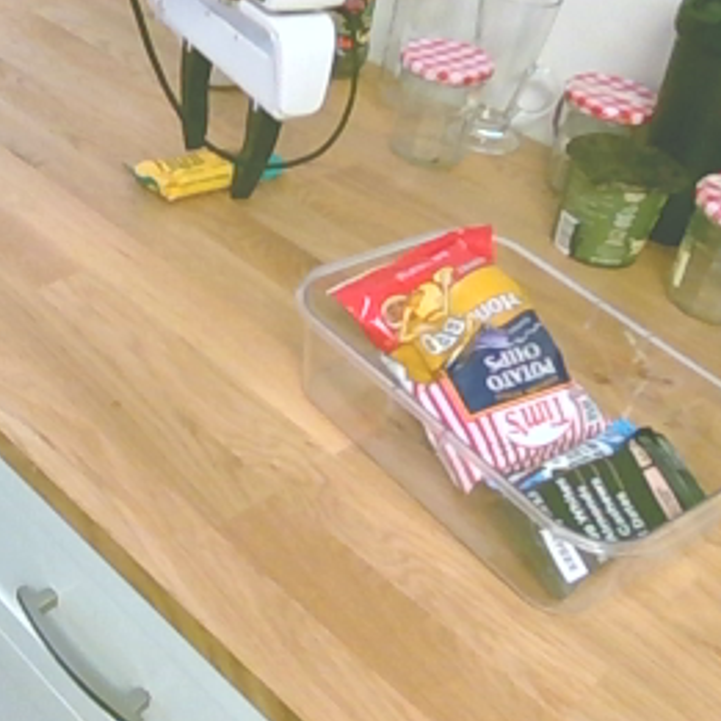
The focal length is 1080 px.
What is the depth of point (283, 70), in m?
0.764
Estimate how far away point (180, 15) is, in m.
0.887
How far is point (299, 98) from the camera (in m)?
0.780
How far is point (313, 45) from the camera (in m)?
0.764
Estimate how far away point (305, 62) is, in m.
0.767
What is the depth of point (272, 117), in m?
0.829
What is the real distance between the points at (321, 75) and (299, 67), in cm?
2.2
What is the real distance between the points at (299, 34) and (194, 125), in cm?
19.1
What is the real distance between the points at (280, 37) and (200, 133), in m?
0.195
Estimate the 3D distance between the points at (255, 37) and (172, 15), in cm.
13.0
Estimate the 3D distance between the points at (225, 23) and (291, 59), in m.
0.094
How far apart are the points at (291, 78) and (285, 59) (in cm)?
1.5
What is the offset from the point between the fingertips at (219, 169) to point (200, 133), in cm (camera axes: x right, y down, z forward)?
-1.7, -3.4, 1.7
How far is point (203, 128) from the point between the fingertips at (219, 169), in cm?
4.4
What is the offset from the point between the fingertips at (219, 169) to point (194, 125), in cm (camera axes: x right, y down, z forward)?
-2.1, -4.0, 0.9
